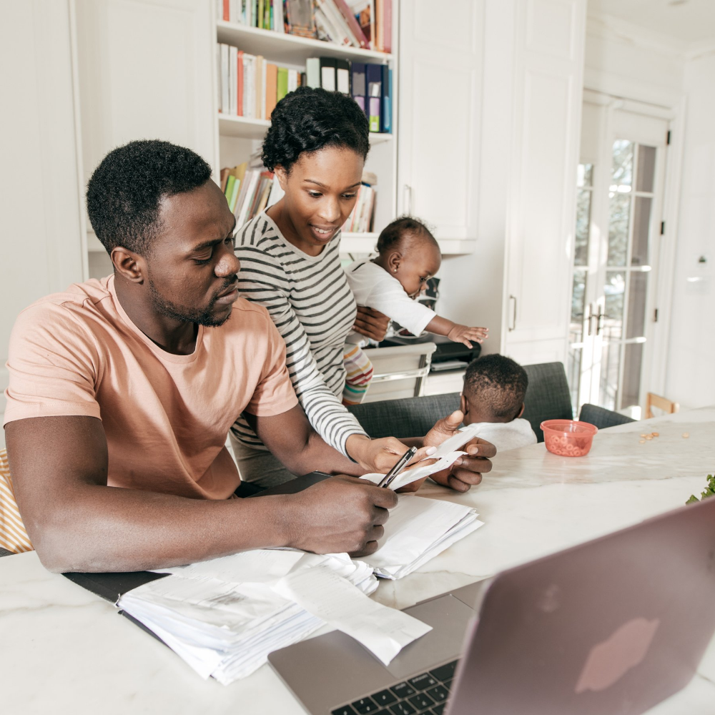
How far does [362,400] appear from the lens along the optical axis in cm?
230

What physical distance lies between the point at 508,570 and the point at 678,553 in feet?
0.57

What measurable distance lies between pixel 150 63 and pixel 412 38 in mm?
1286

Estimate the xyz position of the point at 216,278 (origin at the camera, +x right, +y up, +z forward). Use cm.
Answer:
(-24, 14, 102)

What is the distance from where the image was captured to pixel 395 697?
1.88 feet

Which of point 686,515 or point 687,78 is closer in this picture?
point 686,515

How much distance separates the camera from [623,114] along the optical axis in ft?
13.1

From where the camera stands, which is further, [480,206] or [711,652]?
[480,206]

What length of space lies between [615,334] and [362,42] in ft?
8.97

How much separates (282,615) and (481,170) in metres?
2.85

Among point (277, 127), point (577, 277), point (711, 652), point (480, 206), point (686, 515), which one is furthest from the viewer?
point (577, 277)

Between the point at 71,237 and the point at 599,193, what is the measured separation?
10.8 ft

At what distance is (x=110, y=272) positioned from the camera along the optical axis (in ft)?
8.30

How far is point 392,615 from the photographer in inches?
27.5

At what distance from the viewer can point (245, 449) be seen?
1.51 m

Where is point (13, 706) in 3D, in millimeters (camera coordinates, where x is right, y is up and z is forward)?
(-327, -333, 562)

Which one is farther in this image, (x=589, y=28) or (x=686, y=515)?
(x=589, y=28)

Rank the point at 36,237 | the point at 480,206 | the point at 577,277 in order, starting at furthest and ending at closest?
the point at 577,277 → the point at 480,206 → the point at 36,237

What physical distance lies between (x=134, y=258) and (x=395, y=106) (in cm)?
223

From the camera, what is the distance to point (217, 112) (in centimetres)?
236

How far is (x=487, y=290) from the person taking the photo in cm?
318

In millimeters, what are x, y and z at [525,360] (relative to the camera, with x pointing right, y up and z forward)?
(918, -14, 3232)

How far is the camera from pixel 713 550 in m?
0.45
